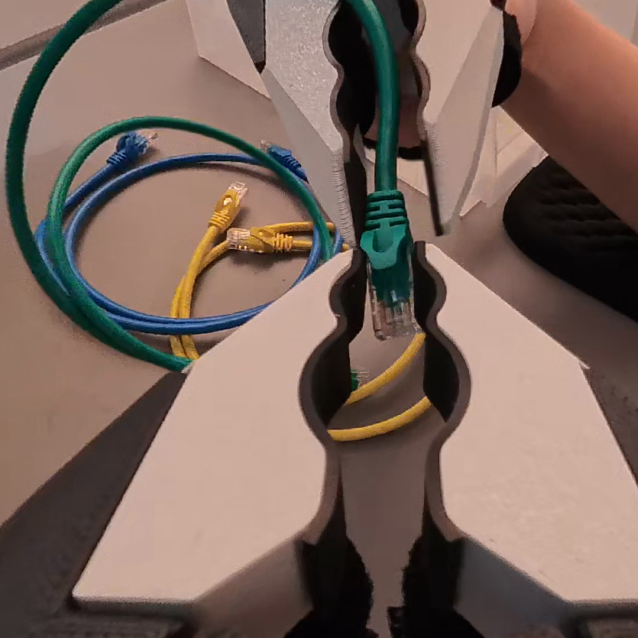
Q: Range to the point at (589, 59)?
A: Close to 29.3 centimeters.
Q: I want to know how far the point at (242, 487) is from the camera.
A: The depth is 7.9 centimeters.
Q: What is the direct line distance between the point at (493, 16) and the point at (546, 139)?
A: It comes to 18.7 centimeters.
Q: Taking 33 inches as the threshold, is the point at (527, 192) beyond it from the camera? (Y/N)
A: N
